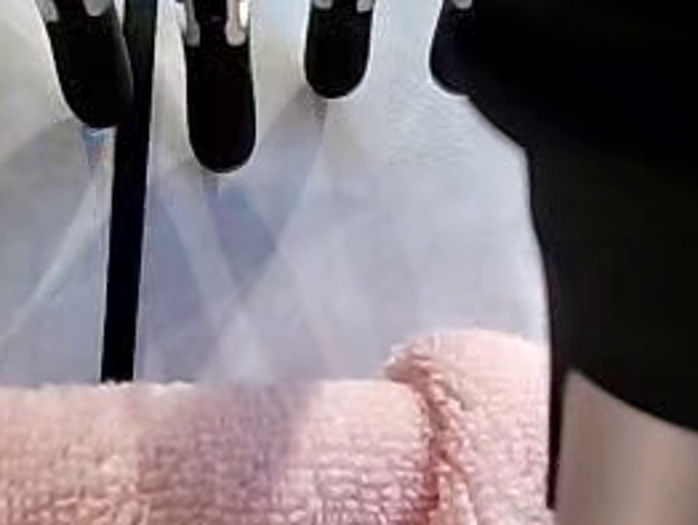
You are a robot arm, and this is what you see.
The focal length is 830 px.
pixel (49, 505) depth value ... 0.087 meters.
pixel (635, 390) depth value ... 0.072 meters.
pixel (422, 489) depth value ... 0.108 meters.
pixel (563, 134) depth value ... 0.065 meters.
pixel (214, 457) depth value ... 0.093 meters.
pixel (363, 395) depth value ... 0.114 meters.
